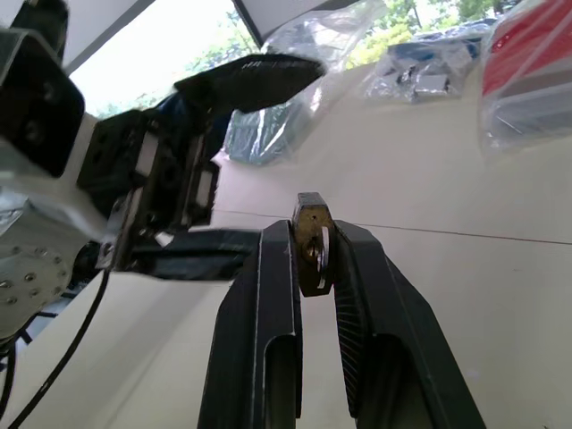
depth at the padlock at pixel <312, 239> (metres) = 0.094
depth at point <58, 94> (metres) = 0.127
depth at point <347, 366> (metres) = 0.070
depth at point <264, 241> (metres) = 0.081
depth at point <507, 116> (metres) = 0.274
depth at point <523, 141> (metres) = 0.279
